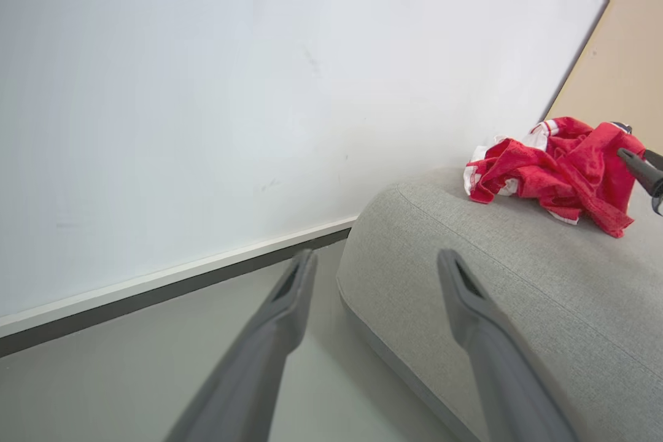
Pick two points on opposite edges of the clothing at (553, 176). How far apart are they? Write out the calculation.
True size ≈ 14.9 cm
Edges: (545, 210), (568, 116)
Apparent size = sqrt((568 - 545)^2 + (210 - 116)^2) = 97 px
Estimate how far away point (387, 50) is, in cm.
59.2
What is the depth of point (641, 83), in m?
1.234
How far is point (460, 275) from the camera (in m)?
0.093
